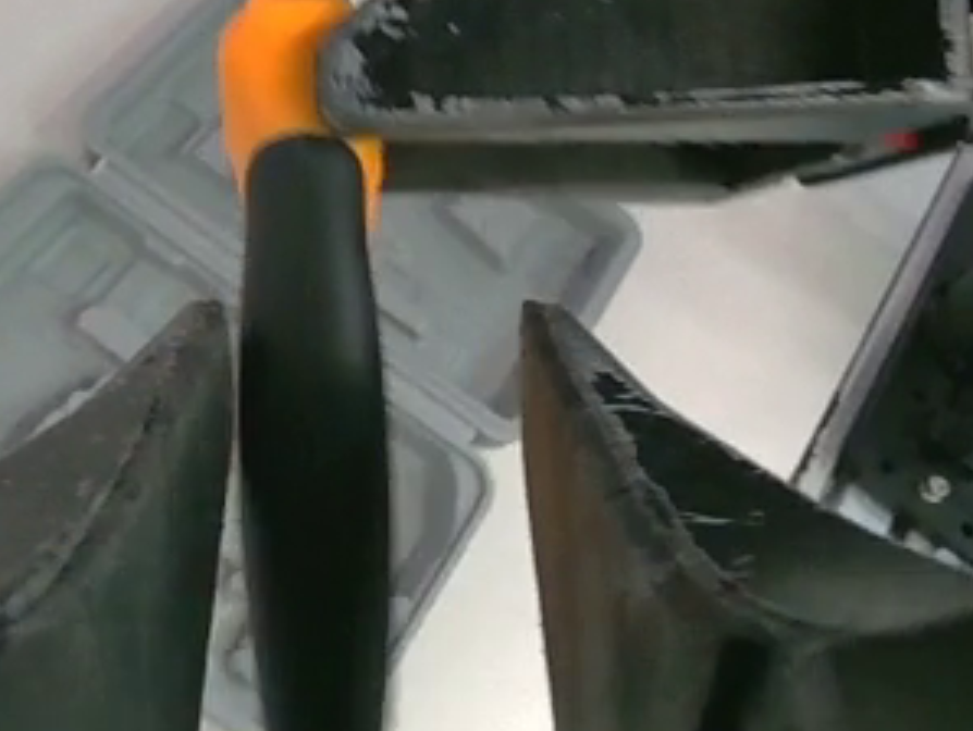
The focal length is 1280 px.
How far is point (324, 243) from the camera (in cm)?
14.7
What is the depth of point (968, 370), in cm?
52.9
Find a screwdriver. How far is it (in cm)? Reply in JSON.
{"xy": [311, 422], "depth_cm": 13.9}
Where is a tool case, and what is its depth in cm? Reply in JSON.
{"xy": [73, 262], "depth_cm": 45.2}
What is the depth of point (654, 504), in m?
0.088
